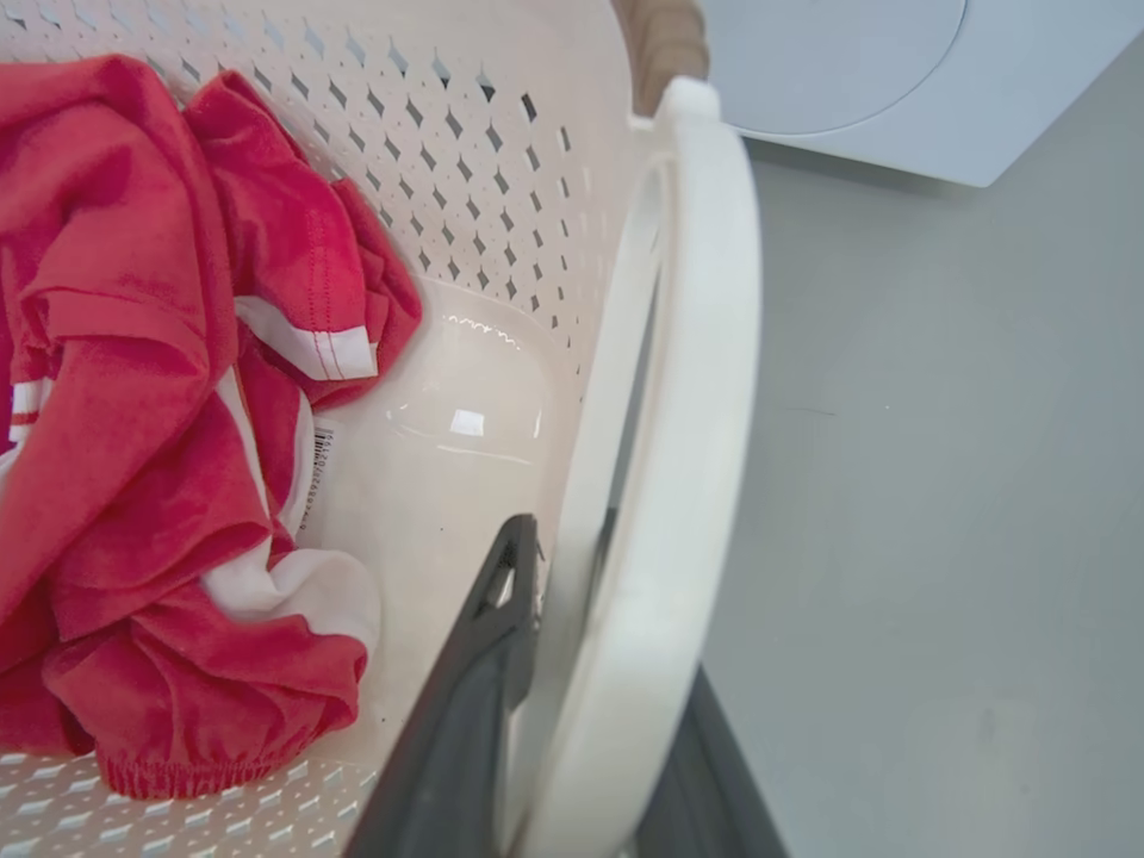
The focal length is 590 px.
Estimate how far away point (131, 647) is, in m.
0.169
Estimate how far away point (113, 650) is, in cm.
16.7
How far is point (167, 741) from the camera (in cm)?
16.6
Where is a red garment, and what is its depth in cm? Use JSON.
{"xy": [92, 561], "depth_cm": 15.8}
